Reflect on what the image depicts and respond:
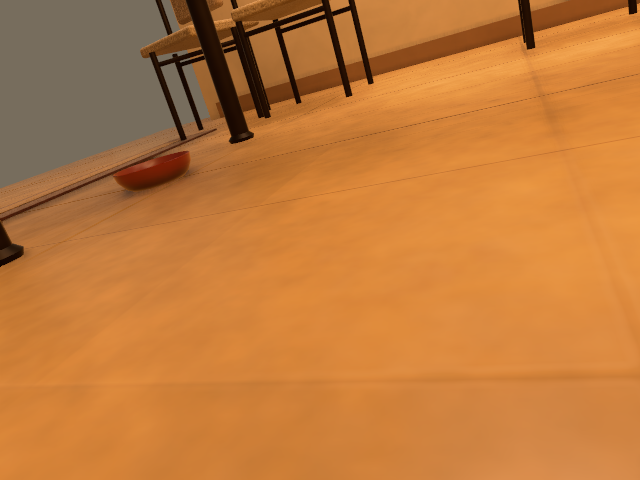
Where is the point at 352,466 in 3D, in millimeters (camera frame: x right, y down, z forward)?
(16, 111, 245)

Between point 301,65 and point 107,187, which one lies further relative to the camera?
point 301,65

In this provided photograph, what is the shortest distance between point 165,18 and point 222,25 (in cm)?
52.2

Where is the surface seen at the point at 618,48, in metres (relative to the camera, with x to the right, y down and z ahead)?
(0.807, -0.518, 1.354)

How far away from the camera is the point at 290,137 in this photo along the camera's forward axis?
1.538 m

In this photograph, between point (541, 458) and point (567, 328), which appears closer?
point (541, 458)

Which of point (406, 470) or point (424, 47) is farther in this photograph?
point (424, 47)

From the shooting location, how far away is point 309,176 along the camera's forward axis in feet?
3.006

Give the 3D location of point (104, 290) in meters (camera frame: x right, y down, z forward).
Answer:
(-0.267, 0.062, 0.620)

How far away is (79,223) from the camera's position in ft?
3.740

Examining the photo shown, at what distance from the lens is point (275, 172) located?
1.051 meters

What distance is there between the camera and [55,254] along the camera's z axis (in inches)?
35.38

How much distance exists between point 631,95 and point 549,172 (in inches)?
14.65

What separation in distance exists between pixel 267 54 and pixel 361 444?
12.133 ft

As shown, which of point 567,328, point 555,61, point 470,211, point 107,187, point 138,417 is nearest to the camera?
point 567,328

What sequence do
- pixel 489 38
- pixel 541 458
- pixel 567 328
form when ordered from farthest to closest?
pixel 489 38 → pixel 567 328 → pixel 541 458

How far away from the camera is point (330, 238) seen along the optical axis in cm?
56.6

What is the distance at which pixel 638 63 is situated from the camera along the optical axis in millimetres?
1057

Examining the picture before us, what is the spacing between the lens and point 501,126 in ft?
2.818

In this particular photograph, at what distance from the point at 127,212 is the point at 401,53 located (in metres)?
2.691

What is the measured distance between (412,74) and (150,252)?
2170mm

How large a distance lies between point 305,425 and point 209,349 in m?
0.142

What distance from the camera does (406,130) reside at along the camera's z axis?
3.553 ft
